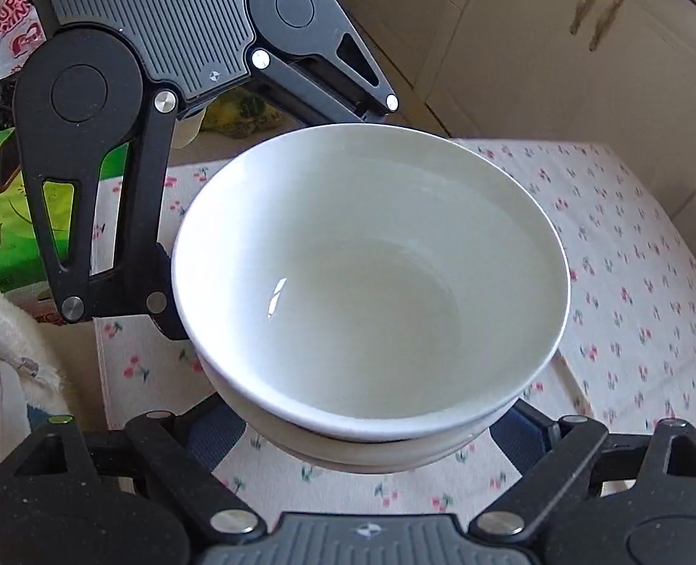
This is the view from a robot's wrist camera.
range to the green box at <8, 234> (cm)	49.4
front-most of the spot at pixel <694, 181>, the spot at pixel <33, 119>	spot at pixel <33, 119>
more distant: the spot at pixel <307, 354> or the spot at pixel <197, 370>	spot at pixel <197, 370>
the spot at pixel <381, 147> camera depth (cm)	14.3
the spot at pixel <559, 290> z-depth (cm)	10.7
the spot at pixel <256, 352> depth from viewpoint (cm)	13.1
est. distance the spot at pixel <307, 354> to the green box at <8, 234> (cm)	59.0
